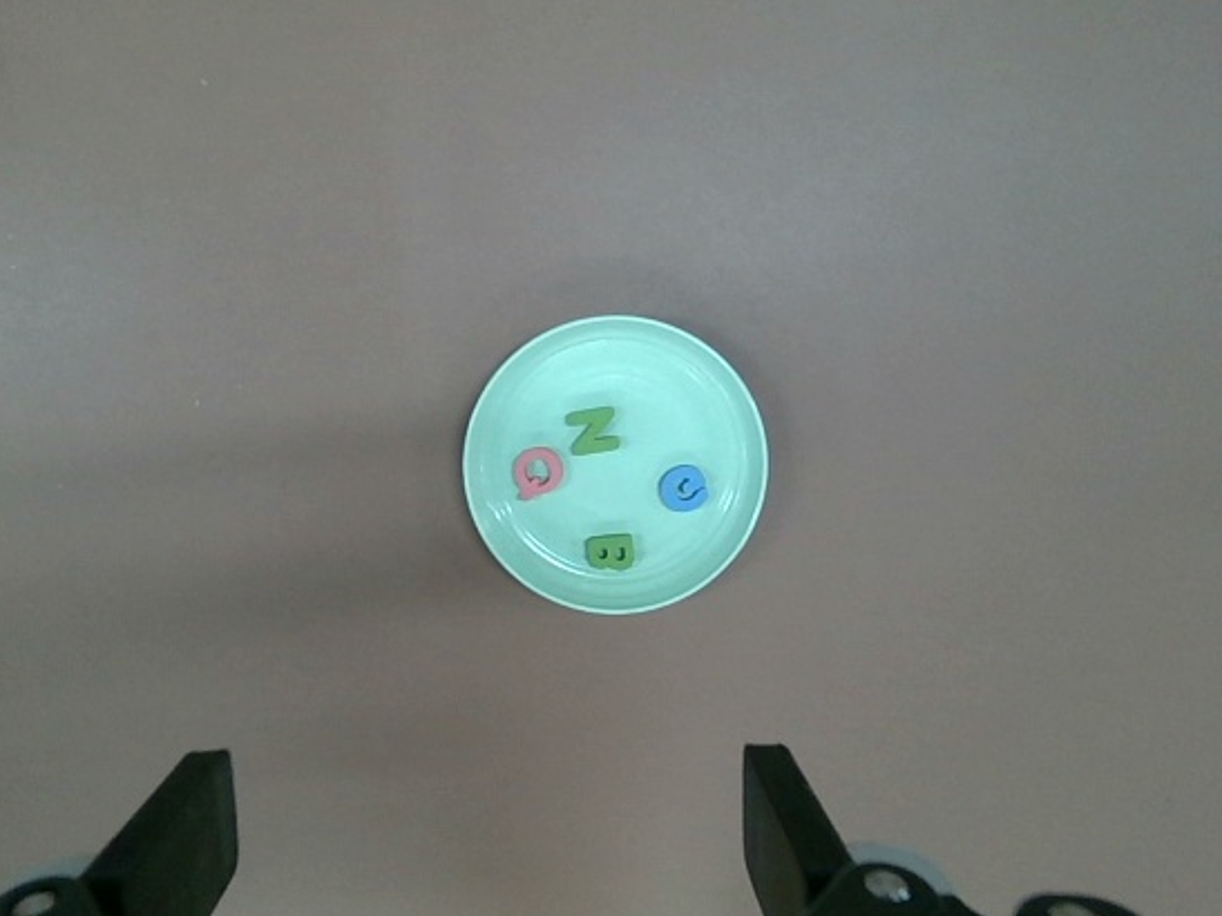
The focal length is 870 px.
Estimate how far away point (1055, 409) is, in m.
0.568
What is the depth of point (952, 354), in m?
0.565
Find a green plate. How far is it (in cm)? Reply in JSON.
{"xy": [617, 454], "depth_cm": 58.5}
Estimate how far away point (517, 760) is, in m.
0.628
